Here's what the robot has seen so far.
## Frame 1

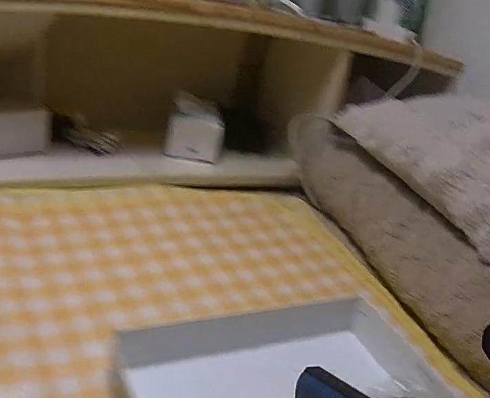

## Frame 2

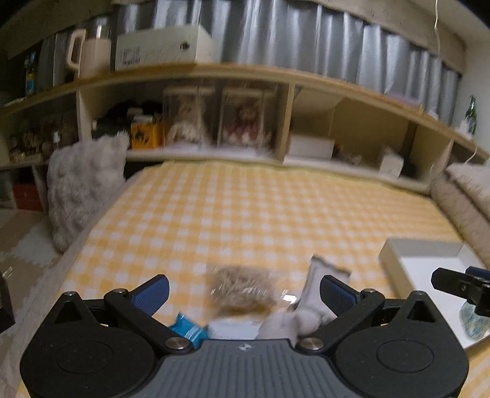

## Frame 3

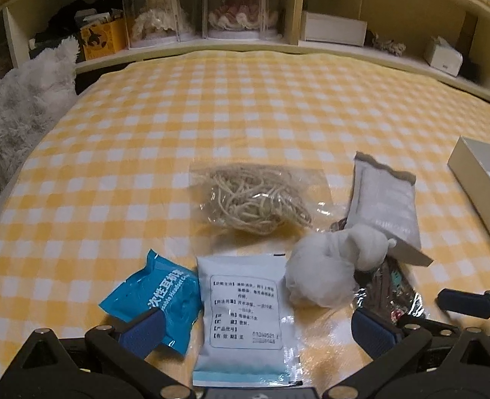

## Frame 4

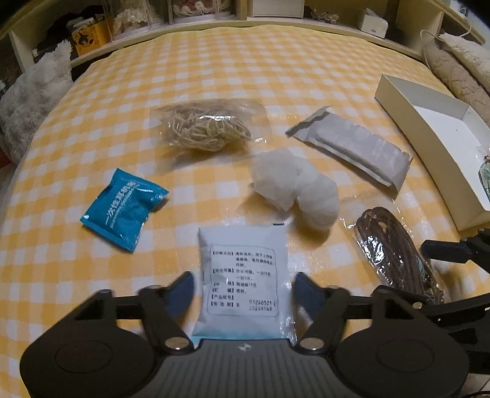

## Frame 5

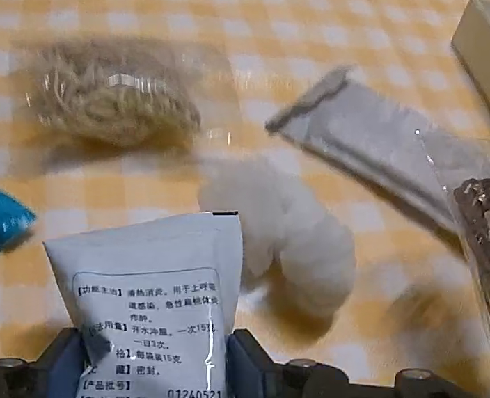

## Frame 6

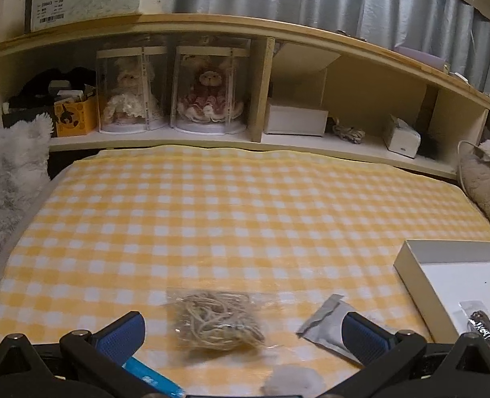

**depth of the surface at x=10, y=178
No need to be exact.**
approximately 49 cm

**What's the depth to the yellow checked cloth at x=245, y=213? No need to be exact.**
approximately 48 cm

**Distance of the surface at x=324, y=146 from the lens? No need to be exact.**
approximately 73 cm

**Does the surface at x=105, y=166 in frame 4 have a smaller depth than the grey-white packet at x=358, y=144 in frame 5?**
yes

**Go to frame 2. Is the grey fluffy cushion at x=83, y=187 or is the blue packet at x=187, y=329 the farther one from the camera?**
the grey fluffy cushion

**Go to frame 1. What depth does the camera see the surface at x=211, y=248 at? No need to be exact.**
approximately 71 cm

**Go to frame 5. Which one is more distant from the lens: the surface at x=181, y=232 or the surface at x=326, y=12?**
the surface at x=326, y=12

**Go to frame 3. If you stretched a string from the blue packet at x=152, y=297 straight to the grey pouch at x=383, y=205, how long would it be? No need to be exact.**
approximately 21 cm

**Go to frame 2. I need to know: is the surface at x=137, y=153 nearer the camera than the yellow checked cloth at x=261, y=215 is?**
no

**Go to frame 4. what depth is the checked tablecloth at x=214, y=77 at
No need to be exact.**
approximately 29 cm

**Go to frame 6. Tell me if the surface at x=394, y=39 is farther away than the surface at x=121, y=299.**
yes

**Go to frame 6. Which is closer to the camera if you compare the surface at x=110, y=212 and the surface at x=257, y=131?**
the surface at x=110, y=212

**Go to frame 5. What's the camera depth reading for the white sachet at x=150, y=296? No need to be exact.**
approximately 14 cm

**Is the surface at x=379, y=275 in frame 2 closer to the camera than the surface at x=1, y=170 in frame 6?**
yes

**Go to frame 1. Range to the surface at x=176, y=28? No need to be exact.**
approximately 98 cm

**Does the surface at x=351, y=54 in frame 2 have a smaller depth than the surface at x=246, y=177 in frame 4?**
no

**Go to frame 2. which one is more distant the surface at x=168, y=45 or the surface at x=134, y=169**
the surface at x=134, y=169

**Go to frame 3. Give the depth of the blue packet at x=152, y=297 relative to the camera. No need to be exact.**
approximately 17 cm

